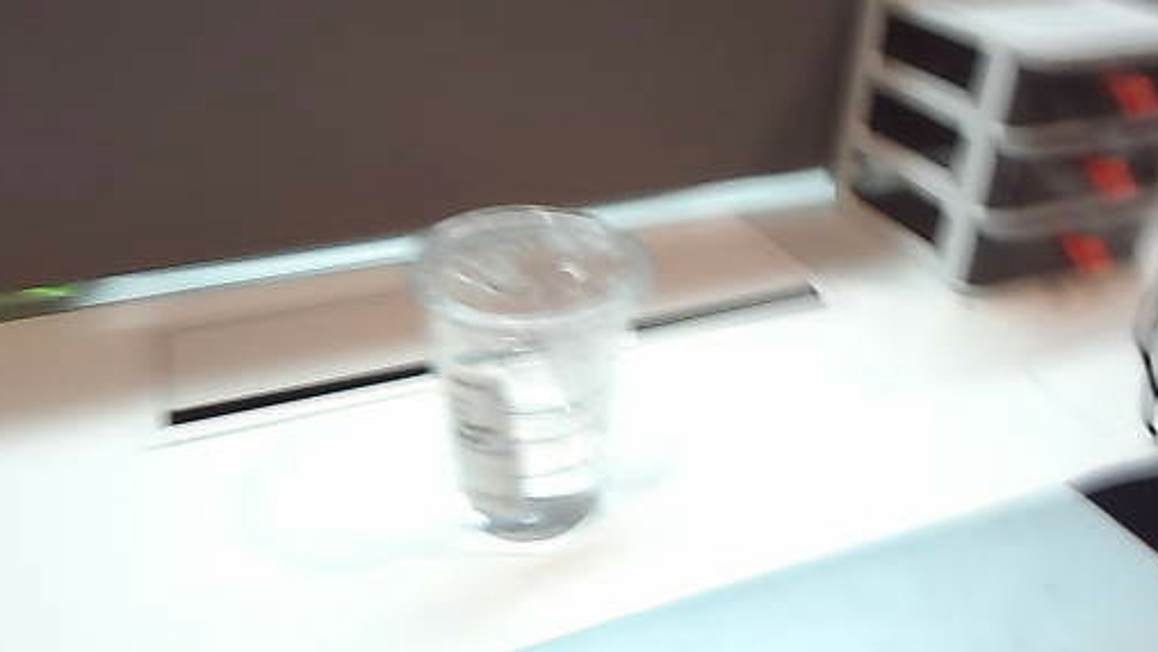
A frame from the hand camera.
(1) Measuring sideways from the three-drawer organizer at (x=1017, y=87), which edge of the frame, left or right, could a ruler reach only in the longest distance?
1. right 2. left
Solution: 2
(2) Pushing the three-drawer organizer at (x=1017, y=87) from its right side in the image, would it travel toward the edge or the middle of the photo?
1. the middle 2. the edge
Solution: 1
